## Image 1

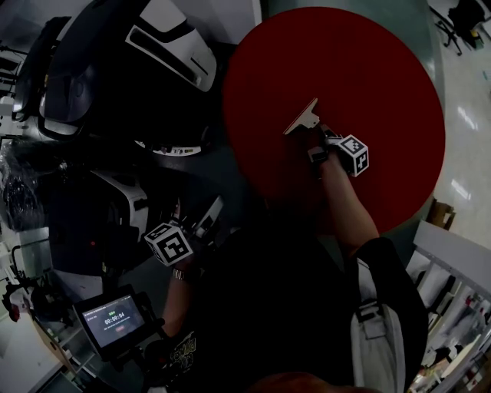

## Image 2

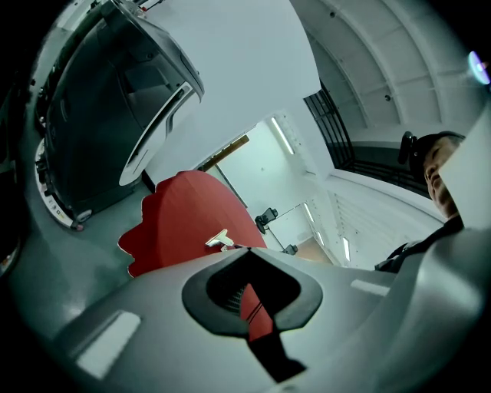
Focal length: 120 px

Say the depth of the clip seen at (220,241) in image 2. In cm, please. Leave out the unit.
42.8
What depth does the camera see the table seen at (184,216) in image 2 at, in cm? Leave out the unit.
35.7
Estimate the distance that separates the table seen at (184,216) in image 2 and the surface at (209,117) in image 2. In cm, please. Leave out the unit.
79.9
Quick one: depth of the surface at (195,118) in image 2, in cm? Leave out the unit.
75.4
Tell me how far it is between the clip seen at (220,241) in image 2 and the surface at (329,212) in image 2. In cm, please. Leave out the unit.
401.0
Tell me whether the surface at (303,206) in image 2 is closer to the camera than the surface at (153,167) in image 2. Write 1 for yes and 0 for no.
0
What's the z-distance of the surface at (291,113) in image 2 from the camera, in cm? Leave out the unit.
215.0
